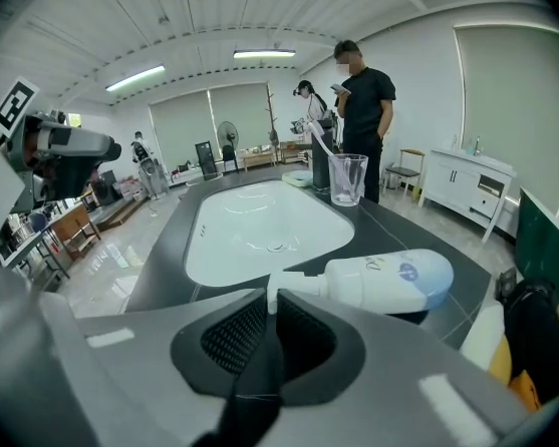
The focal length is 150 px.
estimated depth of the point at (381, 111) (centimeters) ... 85
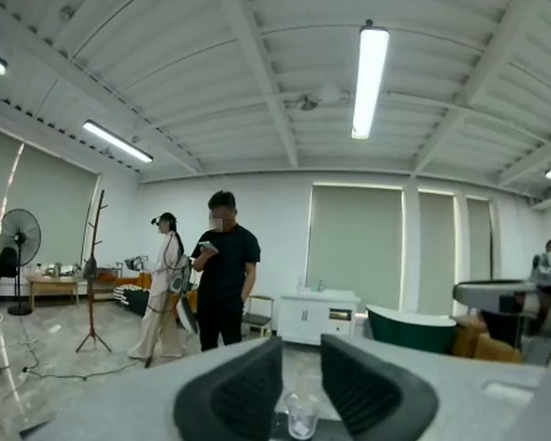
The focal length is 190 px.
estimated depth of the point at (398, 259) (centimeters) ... 242
